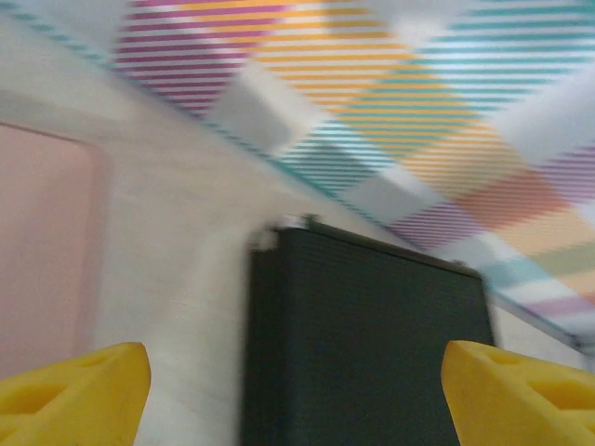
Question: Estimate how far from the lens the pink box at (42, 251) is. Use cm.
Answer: about 23.3 cm

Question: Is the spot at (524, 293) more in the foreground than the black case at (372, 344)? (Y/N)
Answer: N

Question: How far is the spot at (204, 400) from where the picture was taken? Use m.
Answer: about 0.267 m

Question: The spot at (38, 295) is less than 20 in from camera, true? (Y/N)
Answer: Y

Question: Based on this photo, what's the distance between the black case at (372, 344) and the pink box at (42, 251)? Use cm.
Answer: about 24.3 cm

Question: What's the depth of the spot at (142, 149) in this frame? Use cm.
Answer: about 29.4 cm

